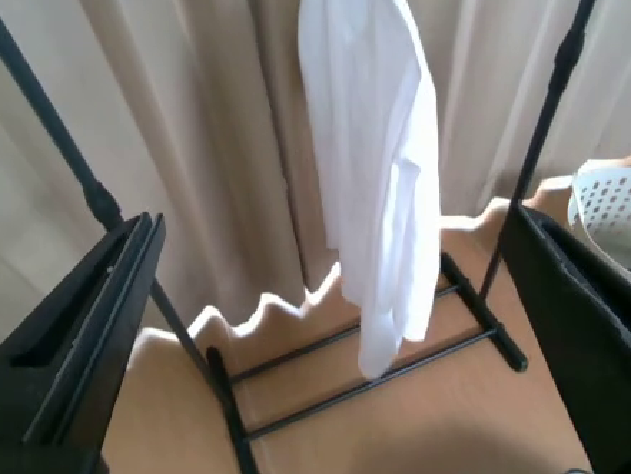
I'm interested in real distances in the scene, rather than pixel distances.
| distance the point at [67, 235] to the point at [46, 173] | 17.0 cm |
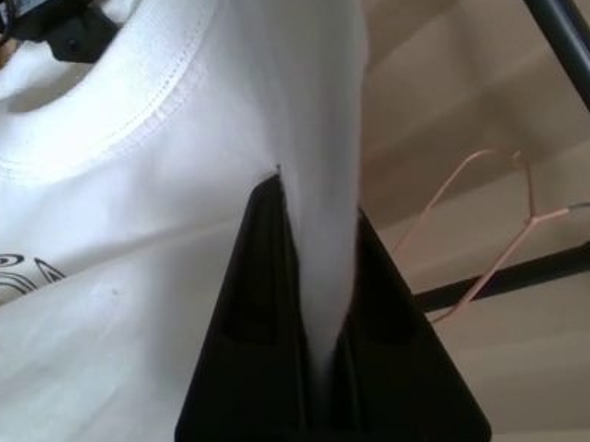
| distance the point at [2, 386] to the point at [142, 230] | 10.5 cm |
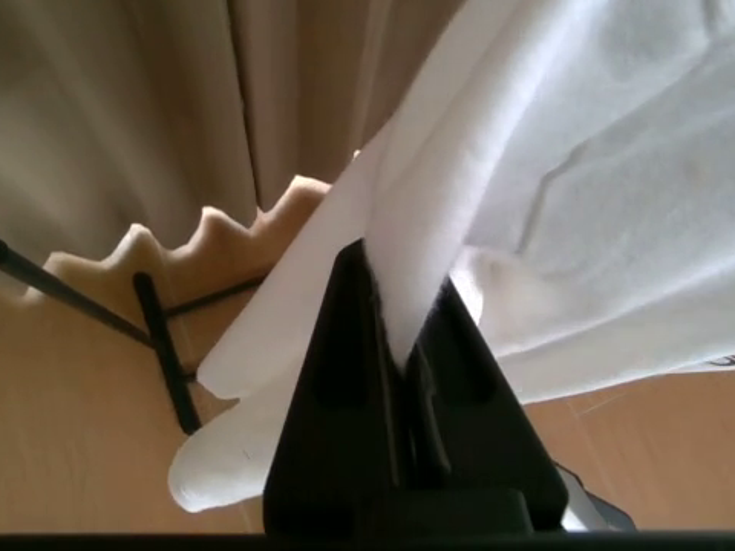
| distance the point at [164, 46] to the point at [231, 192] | 47.9 cm |
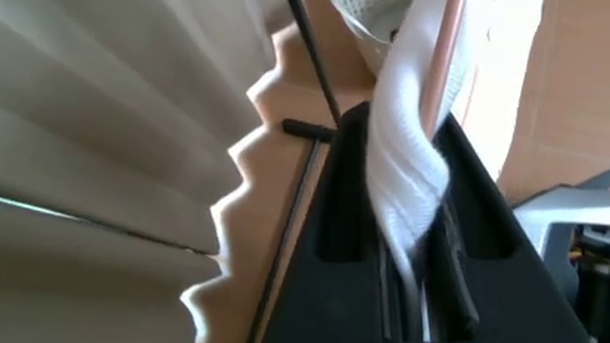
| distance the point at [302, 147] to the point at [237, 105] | 27.8 cm |
